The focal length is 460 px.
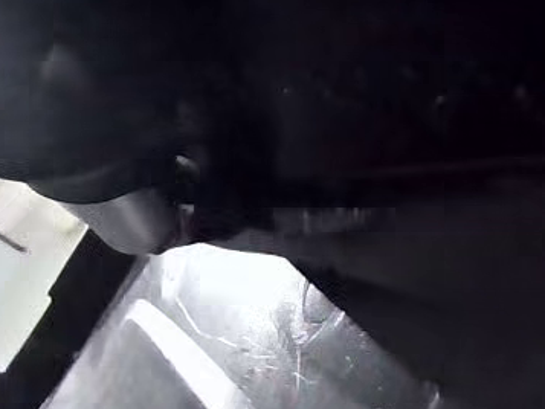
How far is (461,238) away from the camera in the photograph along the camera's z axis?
0.226ft

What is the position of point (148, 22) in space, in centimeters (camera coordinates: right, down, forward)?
(-1.4, -2.1, 5.8)

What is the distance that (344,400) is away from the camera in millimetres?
80

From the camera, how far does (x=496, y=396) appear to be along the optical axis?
7.9 centimetres

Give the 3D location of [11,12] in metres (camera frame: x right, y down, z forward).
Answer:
(-0.024, -0.018, 0.049)

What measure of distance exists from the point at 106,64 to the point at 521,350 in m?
0.059

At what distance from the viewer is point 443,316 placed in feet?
0.220

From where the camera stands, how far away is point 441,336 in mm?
92

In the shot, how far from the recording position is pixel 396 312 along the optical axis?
8.4 cm

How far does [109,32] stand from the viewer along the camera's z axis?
0.056 meters

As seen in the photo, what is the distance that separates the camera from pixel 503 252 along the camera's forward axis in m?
0.058

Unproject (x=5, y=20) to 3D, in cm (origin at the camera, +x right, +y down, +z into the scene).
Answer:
(-2.5, -1.7, 5.0)

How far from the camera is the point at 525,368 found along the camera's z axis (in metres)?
0.078
